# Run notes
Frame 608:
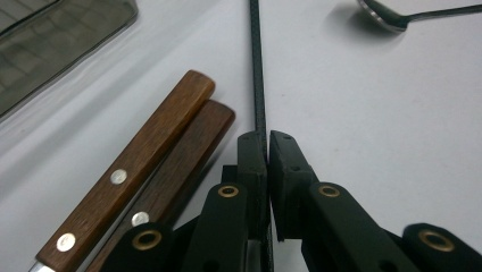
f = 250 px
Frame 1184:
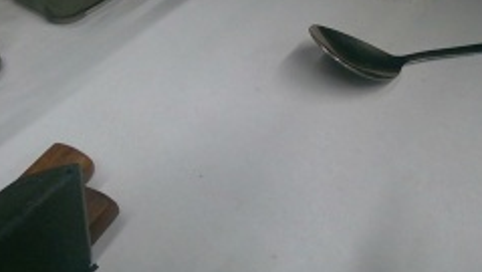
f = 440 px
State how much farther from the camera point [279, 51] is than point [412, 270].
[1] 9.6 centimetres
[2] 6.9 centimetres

[2]

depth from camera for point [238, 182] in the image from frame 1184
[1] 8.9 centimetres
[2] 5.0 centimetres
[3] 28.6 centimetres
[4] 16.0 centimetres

[4]

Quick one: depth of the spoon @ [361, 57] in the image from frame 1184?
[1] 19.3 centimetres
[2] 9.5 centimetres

[1]

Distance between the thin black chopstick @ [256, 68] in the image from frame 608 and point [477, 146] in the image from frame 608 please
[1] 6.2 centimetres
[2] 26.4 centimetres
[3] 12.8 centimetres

[3]

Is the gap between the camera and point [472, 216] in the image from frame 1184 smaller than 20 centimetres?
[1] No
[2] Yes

[2]

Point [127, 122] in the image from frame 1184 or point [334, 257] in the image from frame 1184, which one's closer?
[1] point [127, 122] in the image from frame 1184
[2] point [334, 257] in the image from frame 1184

[2]

